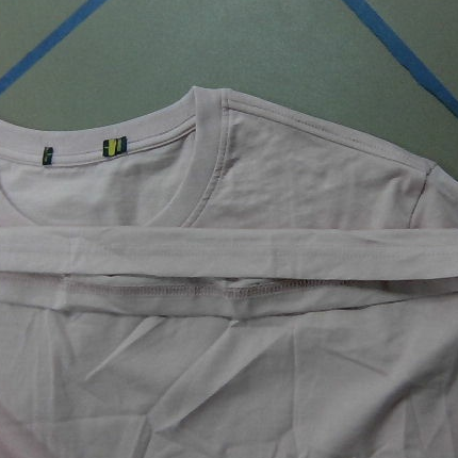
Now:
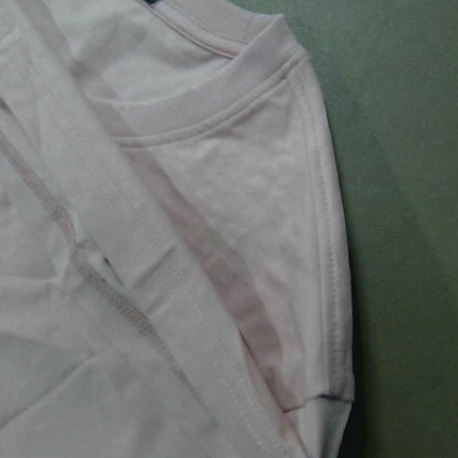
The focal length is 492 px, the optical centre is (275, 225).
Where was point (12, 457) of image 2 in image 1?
out of view
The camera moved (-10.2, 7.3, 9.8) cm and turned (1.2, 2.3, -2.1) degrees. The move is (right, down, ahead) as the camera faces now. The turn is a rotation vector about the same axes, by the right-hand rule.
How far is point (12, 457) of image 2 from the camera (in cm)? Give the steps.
Same point in image 1: out of view, so can't triangulate
Depth ≈ 20.4 cm
